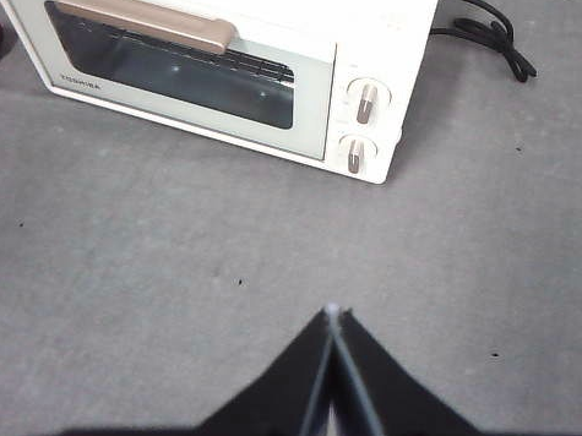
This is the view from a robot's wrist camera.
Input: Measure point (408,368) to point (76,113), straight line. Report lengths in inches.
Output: 17.4
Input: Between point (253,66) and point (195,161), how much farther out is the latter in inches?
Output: 4.7
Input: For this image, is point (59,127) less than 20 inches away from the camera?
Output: no
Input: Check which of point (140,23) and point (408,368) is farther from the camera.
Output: point (408,368)
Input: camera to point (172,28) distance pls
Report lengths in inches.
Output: 16.8
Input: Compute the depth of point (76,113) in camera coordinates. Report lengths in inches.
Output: 24.6
